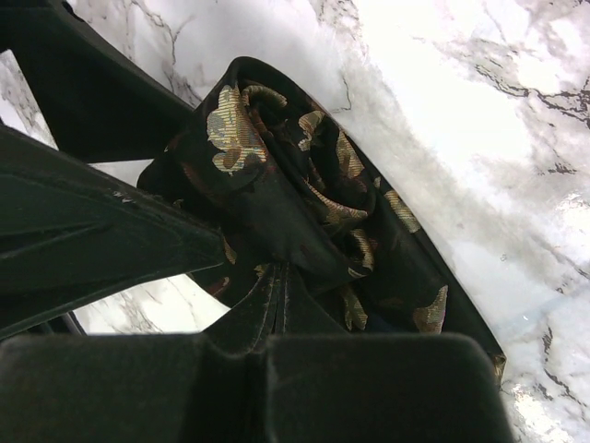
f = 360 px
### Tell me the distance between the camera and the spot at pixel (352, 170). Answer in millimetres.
141 millimeters

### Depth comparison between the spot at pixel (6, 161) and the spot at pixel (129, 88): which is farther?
The spot at pixel (129, 88)

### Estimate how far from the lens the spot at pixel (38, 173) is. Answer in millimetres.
83 millimeters

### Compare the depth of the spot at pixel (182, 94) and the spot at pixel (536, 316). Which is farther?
The spot at pixel (182, 94)

